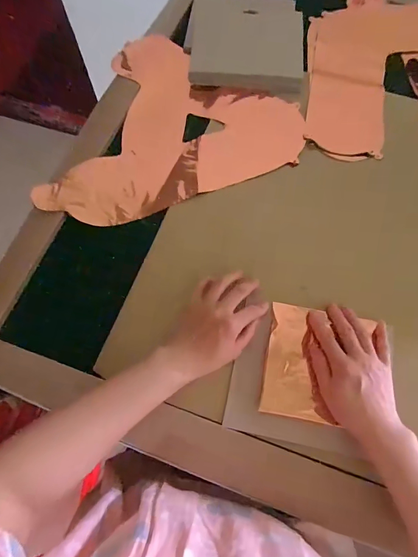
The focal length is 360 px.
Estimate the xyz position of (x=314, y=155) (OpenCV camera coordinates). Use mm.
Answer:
(167, -193, 554)

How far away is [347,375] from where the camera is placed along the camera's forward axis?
0.398 meters

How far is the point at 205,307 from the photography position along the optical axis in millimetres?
421

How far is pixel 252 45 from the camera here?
62.2 centimetres

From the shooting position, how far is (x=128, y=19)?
710mm

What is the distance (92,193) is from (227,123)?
0.244 metres

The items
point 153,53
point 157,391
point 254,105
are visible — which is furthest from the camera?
point 153,53

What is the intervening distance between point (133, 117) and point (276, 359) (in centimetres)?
45.1

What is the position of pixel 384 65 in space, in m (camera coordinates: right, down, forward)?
(0.319, -0.388, 0.639)

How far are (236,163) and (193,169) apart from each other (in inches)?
2.63

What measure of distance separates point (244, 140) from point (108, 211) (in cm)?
24.0

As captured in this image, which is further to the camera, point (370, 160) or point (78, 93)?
point (78, 93)

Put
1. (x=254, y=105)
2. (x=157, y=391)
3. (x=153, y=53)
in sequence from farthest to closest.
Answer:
(x=153, y=53), (x=254, y=105), (x=157, y=391)

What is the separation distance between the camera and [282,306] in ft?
1.534

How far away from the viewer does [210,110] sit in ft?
1.973

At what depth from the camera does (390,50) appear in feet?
2.114

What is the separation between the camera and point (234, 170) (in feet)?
1.789

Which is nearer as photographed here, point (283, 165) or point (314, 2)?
point (283, 165)

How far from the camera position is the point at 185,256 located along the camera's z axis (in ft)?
1.616

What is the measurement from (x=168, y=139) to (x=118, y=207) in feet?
0.485

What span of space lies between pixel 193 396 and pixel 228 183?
12.19 inches

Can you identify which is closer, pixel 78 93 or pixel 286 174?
pixel 286 174

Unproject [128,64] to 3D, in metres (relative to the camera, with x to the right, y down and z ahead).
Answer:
(-0.145, -0.384, 0.643)
